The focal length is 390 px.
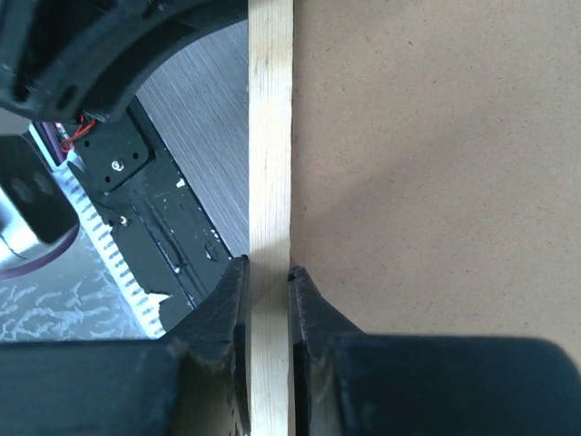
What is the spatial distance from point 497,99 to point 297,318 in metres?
0.139

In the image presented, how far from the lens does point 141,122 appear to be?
359 millimetres

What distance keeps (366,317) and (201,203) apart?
0.712 feet

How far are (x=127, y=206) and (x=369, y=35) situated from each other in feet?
0.952

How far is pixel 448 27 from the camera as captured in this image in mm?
163

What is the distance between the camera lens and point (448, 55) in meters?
0.165

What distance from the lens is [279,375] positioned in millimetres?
141

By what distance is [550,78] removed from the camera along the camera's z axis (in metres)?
0.170

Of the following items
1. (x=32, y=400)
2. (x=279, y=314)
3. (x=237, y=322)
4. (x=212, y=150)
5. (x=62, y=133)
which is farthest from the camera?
(x=62, y=133)

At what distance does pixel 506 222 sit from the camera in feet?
0.589

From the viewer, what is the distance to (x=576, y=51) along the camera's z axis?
169 mm

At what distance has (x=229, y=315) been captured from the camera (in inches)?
3.57

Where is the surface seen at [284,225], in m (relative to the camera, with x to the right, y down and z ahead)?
(-0.002, 0.003, 0.135)

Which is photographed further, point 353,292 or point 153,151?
point 153,151

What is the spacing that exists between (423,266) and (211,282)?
228 mm

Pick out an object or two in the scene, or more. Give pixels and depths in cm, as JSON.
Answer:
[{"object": "board", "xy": [482, 163], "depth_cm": 17.4}, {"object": "pale wood rail", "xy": [270, 136], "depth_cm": 13.2}]

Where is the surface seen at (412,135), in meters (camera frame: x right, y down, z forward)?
(0.052, -0.035, 0.170)
